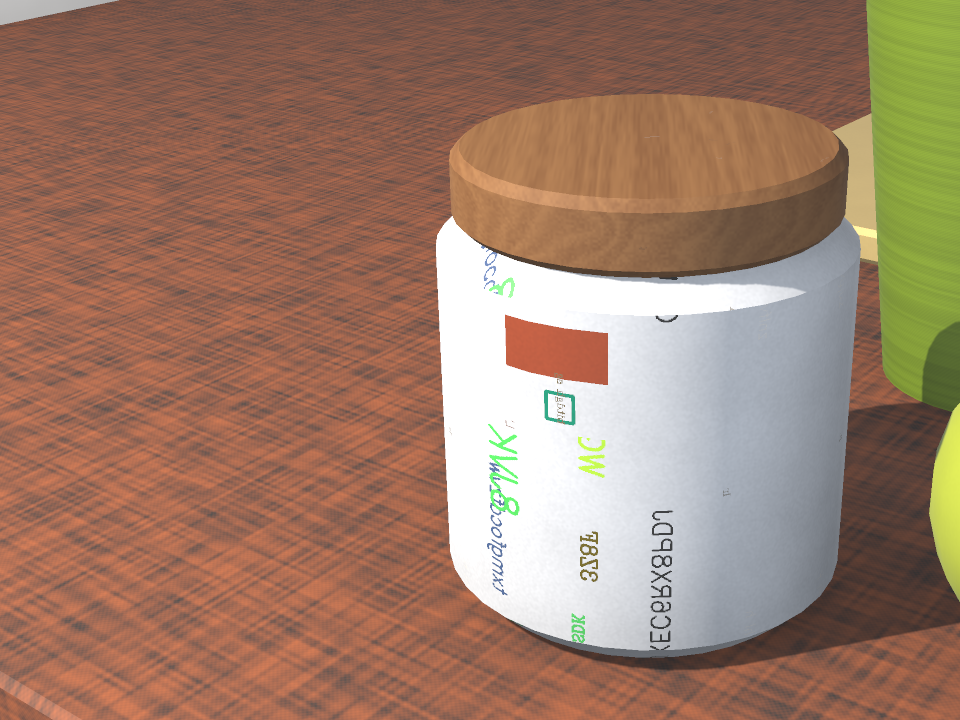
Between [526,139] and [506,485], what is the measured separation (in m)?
0.069

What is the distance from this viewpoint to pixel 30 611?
0.327 meters

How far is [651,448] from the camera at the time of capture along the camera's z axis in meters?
0.278

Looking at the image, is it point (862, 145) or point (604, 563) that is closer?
point (604, 563)

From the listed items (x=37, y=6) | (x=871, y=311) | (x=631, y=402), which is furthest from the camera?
(x=37, y=6)

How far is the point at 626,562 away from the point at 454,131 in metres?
0.412

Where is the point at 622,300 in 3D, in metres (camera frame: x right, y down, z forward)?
(0.026, -0.011, 0.269)

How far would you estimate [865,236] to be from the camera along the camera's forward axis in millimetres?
500

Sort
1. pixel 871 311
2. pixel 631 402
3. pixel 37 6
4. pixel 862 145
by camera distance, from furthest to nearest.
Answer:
pixel 37 6 → pixel 862 145 → pixel 871 311 → pixel 631 402

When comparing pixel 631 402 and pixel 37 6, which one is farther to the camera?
pixel 37 6

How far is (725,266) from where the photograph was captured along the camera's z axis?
10.56 inches

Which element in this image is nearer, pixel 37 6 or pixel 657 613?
pixel 657 613

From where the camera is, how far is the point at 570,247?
0.884 ft

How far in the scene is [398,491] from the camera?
371mm

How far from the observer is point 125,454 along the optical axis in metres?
0.394

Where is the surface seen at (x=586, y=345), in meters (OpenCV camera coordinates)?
(0.019, -0.003, 0.272)

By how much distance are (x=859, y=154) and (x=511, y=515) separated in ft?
1.097

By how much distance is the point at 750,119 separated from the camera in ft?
1.016

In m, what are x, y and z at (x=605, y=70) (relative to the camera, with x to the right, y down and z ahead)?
(0.065, -0.149, 0.771)

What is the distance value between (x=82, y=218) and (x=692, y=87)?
0.311 meters

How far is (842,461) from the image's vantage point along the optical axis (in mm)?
310

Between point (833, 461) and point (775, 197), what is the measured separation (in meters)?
0.063

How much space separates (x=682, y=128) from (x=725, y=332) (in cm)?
5.5
